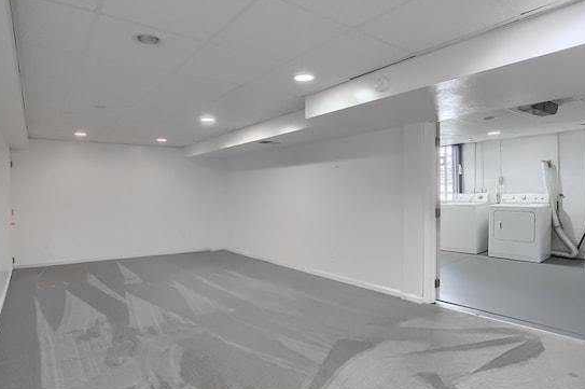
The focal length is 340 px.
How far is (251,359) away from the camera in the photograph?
2694mm

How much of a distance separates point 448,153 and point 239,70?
6.85 m

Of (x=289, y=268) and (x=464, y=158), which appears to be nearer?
(x=289, y=268)

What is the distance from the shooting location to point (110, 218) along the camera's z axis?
6.68 m

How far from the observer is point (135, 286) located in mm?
4750

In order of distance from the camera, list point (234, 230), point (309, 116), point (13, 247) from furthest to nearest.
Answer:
point (234, 230) → point (13, 247) → point (309, 116)

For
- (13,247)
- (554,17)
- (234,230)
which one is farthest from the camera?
(234,230)

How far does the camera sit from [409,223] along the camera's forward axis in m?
4.19

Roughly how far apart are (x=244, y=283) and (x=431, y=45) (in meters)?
3.80

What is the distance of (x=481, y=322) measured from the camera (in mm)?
3478

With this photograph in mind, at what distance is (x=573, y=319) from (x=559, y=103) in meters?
2.50

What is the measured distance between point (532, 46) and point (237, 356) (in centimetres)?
292

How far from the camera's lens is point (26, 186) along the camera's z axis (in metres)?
5.84

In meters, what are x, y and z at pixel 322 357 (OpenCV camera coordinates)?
(0.23, 1.26, 2.73)

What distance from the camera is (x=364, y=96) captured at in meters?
3.04

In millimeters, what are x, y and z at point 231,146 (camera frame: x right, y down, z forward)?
(-1041, -821, 5747)

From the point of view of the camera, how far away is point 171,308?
3824mm

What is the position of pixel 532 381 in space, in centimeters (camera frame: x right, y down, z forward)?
(160, 125, 242)

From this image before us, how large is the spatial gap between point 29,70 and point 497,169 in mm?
8104

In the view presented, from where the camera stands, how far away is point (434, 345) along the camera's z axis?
116 inches

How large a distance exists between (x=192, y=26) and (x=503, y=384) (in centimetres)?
307

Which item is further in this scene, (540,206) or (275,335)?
(540,206)

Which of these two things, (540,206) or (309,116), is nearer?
(309,116)
